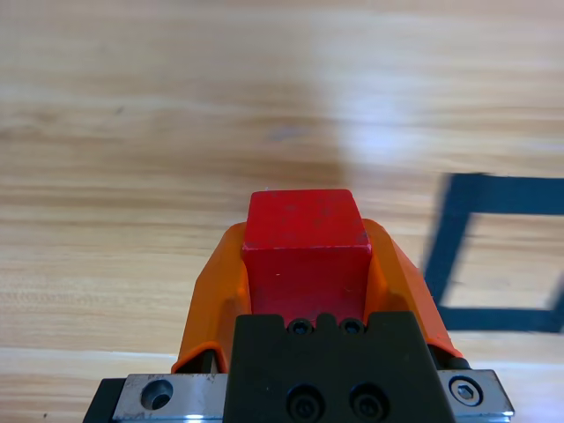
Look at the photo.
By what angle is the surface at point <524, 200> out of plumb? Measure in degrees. About 90°
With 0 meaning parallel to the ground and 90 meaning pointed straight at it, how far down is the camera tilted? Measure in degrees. About 62°
